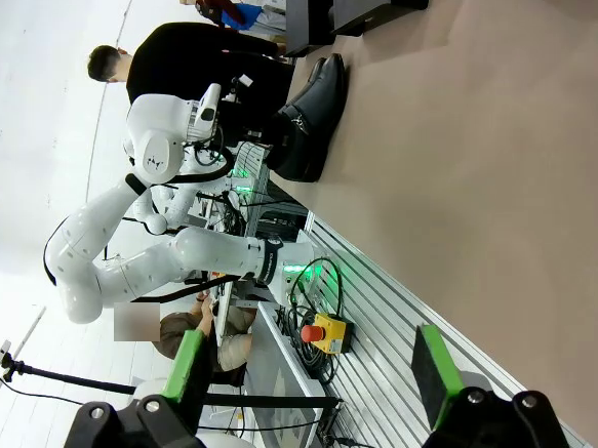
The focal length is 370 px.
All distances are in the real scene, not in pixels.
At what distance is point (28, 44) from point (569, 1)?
5349mm

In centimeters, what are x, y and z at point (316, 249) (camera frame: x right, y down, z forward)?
(4.9, 7.2, 104.5)

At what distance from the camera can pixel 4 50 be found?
3.31 metres

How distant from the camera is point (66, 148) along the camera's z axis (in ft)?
13.05

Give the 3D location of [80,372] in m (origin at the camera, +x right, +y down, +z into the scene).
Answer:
(-1.872, 1.259, 2.607)

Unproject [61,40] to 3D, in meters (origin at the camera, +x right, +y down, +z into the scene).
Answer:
(-3.011, -2.353, 3.609)

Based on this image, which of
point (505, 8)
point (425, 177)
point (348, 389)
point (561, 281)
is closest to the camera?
point (561, 281)

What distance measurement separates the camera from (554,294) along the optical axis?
237 millimetres

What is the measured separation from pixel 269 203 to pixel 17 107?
4.00 meters

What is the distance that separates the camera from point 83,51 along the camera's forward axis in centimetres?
376.5

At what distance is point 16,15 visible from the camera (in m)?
3.24

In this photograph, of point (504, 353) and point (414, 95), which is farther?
point (414, 95)

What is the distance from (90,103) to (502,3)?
4782 millimetres

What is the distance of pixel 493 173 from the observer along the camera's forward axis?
1.057 ft

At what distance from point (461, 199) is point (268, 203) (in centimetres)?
173.4

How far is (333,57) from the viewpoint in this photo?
27.15 inches

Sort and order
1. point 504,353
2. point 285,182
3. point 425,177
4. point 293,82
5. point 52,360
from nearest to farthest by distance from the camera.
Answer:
point 504,353 → point 425,177 → point 285,182 → point 293,82 → point 52,360

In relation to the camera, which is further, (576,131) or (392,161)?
(392,161)

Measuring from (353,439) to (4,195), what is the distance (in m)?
5.11

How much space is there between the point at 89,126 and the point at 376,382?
461.3 centimetres

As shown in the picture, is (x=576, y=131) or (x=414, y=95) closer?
(x=576, y=131)

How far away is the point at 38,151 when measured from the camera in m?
3.85

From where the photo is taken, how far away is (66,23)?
140.33 inches
